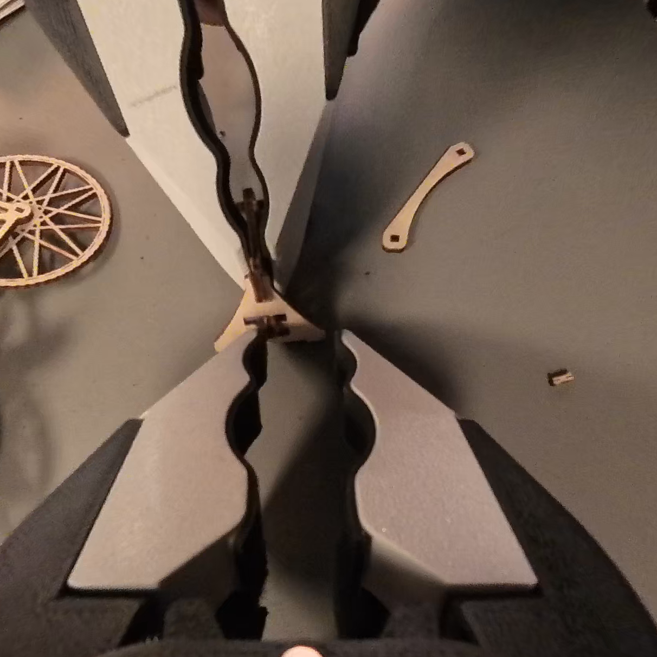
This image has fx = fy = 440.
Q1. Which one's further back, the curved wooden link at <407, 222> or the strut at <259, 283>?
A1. The curved wooden link.

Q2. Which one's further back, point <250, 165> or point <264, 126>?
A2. Point <250, 165>.

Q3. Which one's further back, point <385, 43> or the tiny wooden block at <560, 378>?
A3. Point <385, 43>.

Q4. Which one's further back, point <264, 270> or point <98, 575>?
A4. Point <264, 270>.

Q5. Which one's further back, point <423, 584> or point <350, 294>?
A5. Point <350, 294>.

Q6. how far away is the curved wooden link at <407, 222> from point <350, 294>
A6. 36 mm.

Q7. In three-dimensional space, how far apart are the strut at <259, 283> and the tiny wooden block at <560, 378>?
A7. 103 mm.

